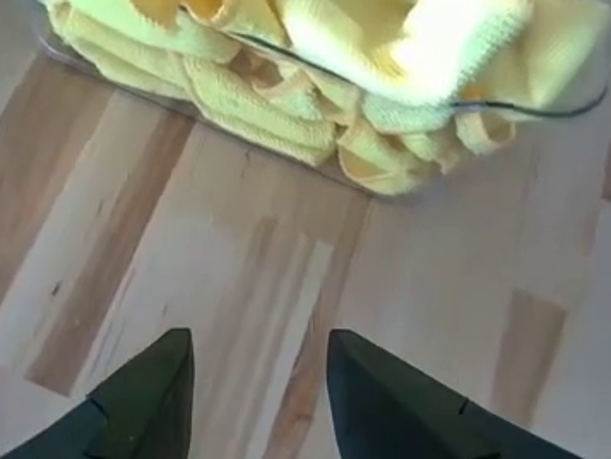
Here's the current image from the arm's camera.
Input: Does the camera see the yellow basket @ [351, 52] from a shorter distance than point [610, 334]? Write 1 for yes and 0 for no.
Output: 1
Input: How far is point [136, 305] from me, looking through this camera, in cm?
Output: 24.3 centimeters
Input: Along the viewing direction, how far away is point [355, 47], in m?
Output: 0.196 meters
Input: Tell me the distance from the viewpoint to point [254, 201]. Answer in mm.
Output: 278 millimeters
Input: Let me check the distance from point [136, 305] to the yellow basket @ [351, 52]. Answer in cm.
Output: 14.0 centimeters
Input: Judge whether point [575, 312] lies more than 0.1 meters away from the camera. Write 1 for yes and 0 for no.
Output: 1
